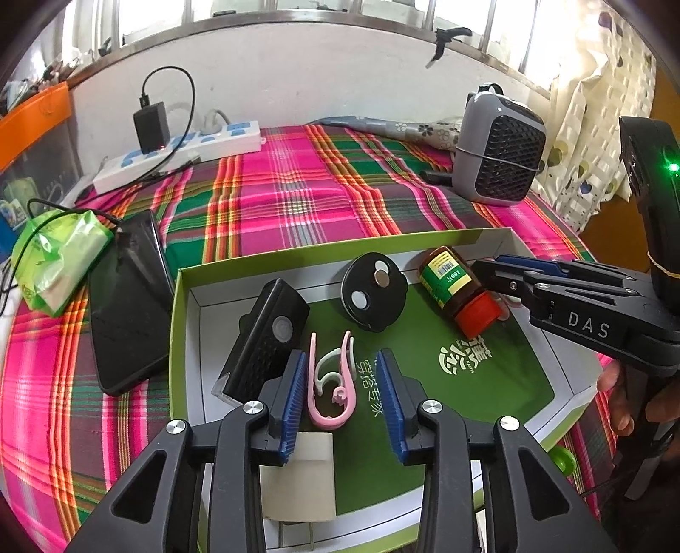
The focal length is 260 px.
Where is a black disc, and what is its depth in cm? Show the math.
Location: (372, 294)
Endpoints: (349, 265), (397, 319)
Span in the image = √((397 - 349)² + (319 - 265)²) = 72 px
Physical span ≈ 4.1 cm
Distance = focal length × physical span / span in the image = 260 × 4.1 / 72 = 14.8 cm
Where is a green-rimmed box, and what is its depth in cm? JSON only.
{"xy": [179, 298], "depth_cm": 11.2}
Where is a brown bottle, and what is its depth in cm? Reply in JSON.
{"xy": [457, 289], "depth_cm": 14.6}
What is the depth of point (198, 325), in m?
0.134
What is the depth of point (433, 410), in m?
0.075
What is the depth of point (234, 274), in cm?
13.4
